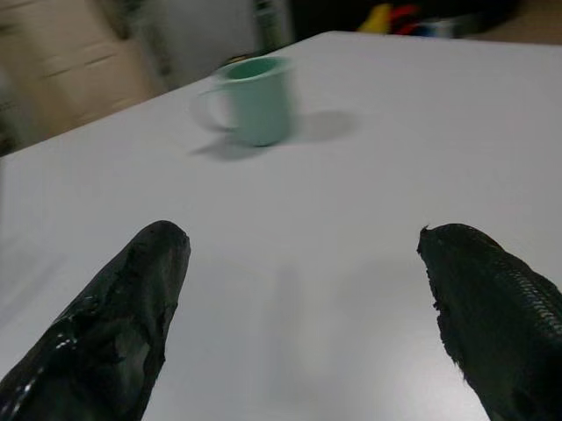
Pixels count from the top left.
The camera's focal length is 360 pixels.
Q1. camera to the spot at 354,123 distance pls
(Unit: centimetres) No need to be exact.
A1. The camera is 39 centimetres from the spot at 354,123.

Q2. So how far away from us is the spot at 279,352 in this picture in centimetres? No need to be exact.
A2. It's roughly 19 centimetres from the lens.

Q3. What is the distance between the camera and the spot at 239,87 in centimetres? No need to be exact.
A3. It's roughly 37 centimetres from the lens.

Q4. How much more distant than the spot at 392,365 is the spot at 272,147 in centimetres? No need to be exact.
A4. The gap is 21 centimetres.

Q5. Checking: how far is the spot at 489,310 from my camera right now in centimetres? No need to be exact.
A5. About 7 centimetres.

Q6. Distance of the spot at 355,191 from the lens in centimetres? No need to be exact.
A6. Its depth is about 30 centimetres.

